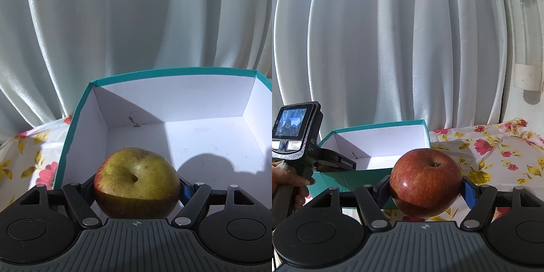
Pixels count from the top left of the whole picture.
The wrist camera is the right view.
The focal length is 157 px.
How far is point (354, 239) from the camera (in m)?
0.044
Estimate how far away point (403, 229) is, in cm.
5.3
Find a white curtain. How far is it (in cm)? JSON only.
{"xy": [392, 63], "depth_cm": 43.0}
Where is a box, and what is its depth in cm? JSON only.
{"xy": [381, 134], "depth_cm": 43.2}
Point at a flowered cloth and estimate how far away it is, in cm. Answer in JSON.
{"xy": [517, 159], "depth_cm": 40.6}
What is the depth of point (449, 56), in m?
0.445
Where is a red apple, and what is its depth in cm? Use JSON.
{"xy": [425, 180], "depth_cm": 10.4}
